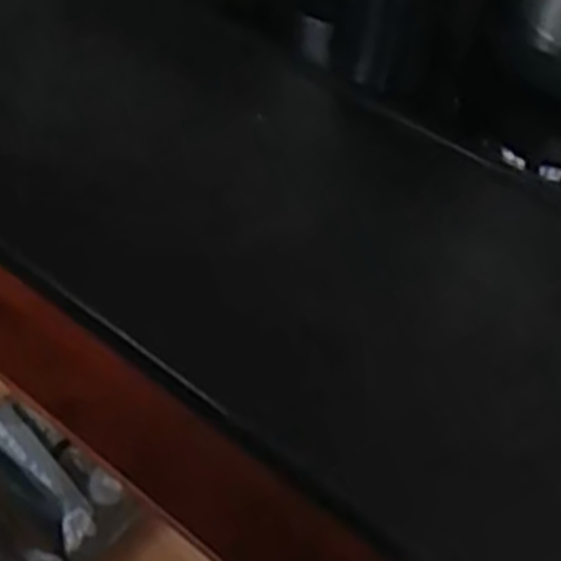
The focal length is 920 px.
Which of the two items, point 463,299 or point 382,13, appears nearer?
point 463,299

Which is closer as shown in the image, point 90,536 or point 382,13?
point 382,13

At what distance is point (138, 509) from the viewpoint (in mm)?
731

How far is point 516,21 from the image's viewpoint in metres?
0.487

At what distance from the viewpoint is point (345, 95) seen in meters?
0.494

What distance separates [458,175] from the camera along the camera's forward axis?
0.446 metres

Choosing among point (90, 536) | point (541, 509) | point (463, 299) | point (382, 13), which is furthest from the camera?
point (90, 536)

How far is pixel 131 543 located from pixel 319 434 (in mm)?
446

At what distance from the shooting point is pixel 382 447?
34.6cm

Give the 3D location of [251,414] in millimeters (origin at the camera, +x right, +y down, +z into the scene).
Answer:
(-11, 50, 352)

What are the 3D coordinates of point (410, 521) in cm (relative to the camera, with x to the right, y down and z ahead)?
(4.7, 8.6, 33.5)

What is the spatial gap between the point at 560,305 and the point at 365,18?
187 millimetres

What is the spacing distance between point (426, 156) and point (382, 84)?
0.055m

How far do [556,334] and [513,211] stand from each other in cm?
7.1

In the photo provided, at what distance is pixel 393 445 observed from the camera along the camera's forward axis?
1.135ft

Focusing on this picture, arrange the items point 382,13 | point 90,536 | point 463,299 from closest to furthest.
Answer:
point 463,299 → point 382,13 → point 90,536

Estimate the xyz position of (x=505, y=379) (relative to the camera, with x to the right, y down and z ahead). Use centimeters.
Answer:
(9.0, 4.0, 37.1)

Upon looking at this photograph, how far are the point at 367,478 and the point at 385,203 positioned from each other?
5.67 inches

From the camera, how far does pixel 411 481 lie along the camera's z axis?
0.340 m

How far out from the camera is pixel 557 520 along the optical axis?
335 millimetres

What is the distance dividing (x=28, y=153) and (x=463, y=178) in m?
0.212

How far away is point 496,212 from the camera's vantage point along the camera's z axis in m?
0.432
